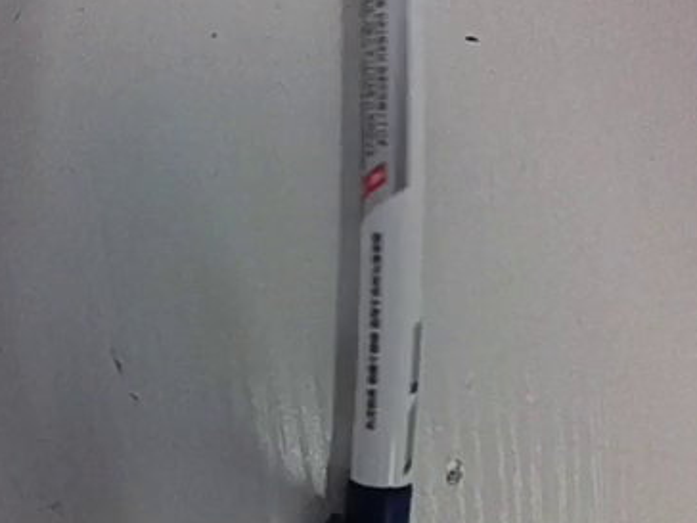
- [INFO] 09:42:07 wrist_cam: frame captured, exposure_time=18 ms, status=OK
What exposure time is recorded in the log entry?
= 18 ms
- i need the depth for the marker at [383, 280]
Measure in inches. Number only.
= 4.4
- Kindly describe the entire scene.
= A long, thin object resembling a marker or pen lies almost vertically across a pale greyish surface and extends beyond the top of the frame. Its body is white and grey with blurred printing and a small red mark, and its lower end is dark blue. The surface bears a few dark specks and some glossy reflections towards the bottom.
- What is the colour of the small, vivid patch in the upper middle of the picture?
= Red.
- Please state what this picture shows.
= The picture shows a slender, mostly white cylindrical object with printed text, resembling a marker or pen, lying on a pale, scuffed surface.
